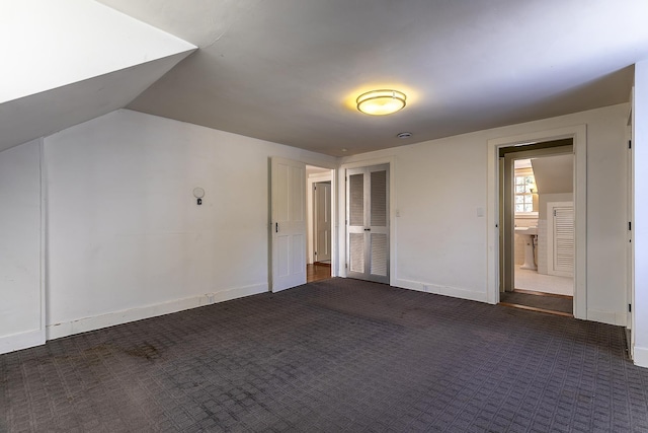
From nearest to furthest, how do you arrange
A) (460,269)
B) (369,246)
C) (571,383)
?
1. (571,383)
2. (460,269)
3. (369,246)

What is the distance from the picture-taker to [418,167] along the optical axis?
484 centimetres

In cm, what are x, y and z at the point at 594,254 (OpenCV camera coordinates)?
(302, 42, 337)

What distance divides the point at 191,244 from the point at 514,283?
5.27 meters

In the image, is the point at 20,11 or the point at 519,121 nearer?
the point at 20,11

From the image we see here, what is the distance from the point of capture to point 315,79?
2549 mm

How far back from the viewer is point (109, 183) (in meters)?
3.25

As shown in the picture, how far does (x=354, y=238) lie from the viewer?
19.0ft

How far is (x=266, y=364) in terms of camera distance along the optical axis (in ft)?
7.99

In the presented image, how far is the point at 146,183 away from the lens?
3.51 m

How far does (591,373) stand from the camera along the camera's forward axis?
7.46 feet

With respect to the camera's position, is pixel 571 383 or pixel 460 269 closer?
pixel 571 383

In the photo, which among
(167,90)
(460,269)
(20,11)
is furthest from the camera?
(460,269)

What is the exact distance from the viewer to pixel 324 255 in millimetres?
7977

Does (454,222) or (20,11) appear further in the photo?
(454,222)

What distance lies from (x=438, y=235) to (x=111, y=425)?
4.23 m

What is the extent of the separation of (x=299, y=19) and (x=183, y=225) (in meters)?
2.90

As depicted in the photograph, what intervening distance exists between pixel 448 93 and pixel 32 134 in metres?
3.63

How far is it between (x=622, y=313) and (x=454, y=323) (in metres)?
1.76

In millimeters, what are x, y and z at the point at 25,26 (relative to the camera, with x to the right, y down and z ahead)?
(-1474, -936, 1492)

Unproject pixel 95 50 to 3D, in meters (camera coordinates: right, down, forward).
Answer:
(-1.29, -0.94, 1.70)

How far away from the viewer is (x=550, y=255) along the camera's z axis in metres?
5.91

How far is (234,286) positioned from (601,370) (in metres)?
3.97
